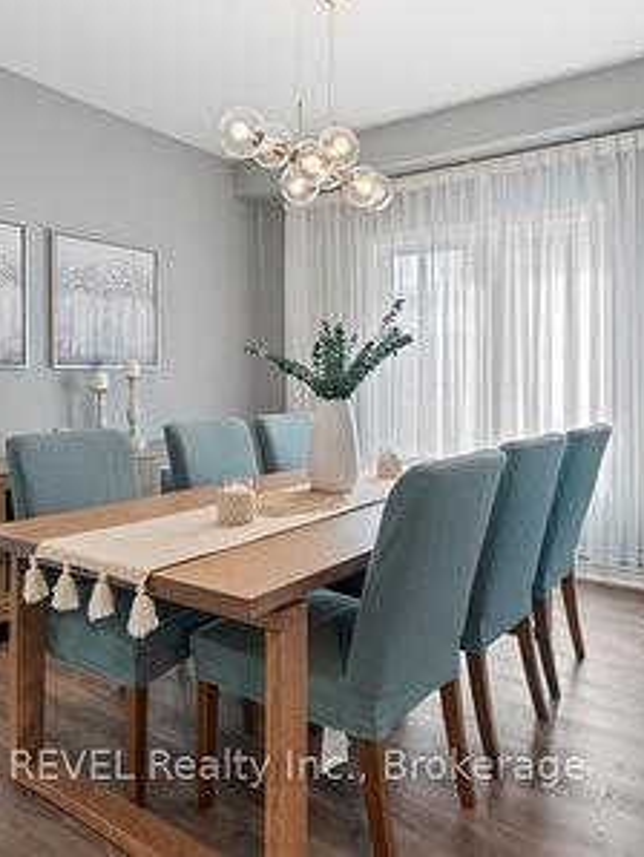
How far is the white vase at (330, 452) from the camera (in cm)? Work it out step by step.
Edge pixels: (333, 399), (333, 494)
Real size: about 33.3 cm
Size in the image = 494 - 399 = 95 px
Focal length: about 640 px
Distance = focal length * real size / size in the image = 640 * 33.3 / 95 = 224.3 cm
